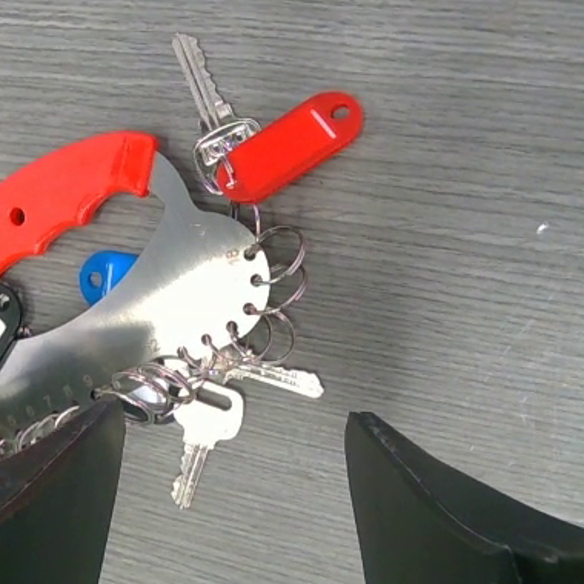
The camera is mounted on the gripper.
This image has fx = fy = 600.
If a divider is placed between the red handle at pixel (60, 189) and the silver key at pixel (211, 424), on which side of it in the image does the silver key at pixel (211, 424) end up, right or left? Right
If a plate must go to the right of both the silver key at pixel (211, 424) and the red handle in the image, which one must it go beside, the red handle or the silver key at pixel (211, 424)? The silver key
